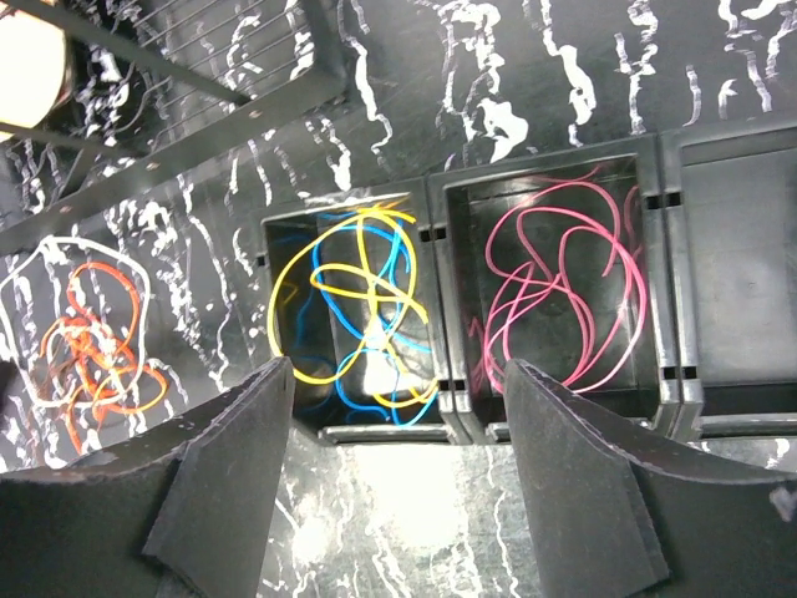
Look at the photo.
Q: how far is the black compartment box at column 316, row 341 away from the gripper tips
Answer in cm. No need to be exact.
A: About 23 centimeters.
